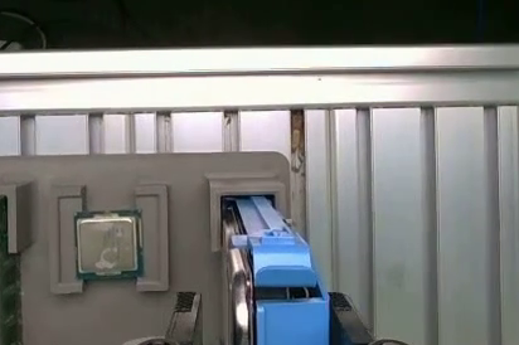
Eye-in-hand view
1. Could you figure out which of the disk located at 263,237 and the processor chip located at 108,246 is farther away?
It would be the processor chip.
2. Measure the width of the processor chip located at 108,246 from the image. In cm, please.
Somewhere near 3.6 cm.
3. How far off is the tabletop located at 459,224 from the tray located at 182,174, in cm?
Around 17.2 cm, point to point.
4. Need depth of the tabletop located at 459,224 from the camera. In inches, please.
Depth: 11.9 in.
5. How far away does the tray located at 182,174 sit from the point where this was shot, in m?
Approximately 0.288 m.
